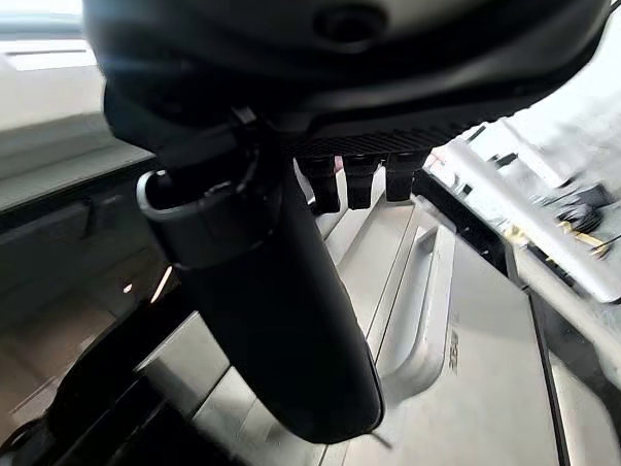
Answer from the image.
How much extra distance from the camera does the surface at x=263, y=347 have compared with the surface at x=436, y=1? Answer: Approximately 2.8cm
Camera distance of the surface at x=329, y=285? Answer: Approximately 7.0cm
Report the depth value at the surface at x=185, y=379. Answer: Approximately 14.3cm
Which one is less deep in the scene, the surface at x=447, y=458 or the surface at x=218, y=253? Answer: The surface at x=218, y=253
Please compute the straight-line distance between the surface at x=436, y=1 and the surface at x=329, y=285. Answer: Approximately 5.3cm
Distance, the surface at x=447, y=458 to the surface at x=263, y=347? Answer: Approximately 15.8cm
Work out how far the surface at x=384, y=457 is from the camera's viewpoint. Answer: Approximately 15.0cm
